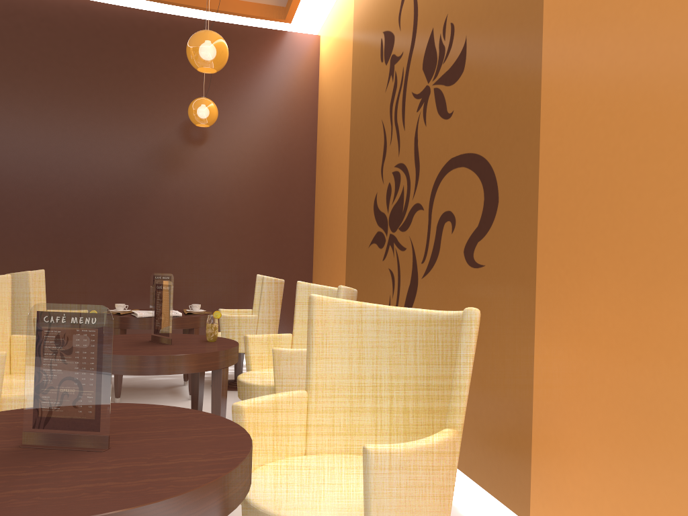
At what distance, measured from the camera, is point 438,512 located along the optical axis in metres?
1.60

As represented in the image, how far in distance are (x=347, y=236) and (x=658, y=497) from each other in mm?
3879

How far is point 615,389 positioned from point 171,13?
6299 millimetres

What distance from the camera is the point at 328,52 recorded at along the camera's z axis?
21.3 ft

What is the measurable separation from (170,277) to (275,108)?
264 centimetres

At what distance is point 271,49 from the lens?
267 inches

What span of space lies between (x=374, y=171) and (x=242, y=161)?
98.2 inches

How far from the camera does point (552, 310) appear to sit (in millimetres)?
2305

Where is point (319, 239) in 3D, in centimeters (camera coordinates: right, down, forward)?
(-27, -20, 660)

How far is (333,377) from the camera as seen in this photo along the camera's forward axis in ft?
7.00

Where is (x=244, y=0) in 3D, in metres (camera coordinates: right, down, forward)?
(-1.09, -2.82, 6.53)

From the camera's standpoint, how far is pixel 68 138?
20.0 ft

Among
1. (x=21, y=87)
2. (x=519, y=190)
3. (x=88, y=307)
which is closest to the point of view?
(x=88, y=307)

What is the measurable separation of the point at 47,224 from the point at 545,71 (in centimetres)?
527

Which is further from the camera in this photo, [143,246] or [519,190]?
[143,246]

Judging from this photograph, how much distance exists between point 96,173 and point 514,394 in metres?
5.14

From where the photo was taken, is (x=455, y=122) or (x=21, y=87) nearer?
(x=455, y=122)

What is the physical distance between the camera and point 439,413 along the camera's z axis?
6.12 feet

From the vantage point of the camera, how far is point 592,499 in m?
2.04

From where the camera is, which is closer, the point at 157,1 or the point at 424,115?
the point at 424,115

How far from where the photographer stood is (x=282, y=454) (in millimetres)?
2028

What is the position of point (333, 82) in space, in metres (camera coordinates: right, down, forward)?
(-0.11, -1.81, 6.17)

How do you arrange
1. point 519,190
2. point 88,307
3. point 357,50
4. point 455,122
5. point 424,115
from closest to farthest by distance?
point 88,307 → point 519,190 → point 455,122 → point 424,115 → point 357,50
